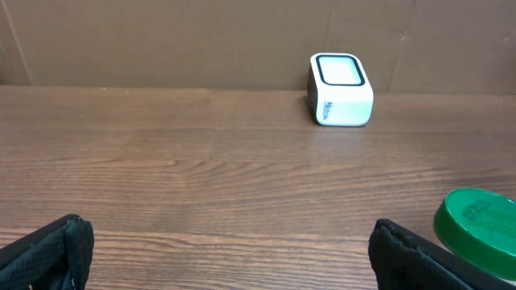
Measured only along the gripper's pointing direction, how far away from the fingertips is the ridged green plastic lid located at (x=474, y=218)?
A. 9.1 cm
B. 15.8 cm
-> A
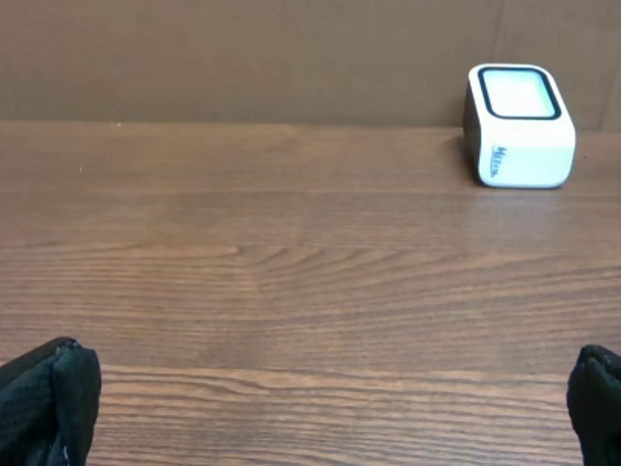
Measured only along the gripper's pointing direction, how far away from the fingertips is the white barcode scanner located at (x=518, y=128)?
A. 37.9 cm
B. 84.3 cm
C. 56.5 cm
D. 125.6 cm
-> A
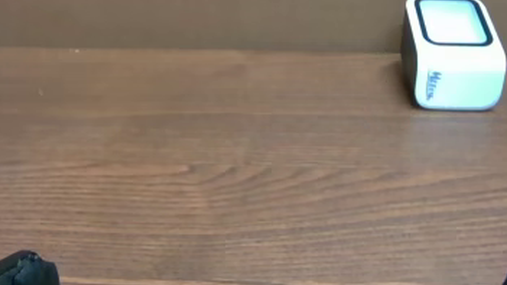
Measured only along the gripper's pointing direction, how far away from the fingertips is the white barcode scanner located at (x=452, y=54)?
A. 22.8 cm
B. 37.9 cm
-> B
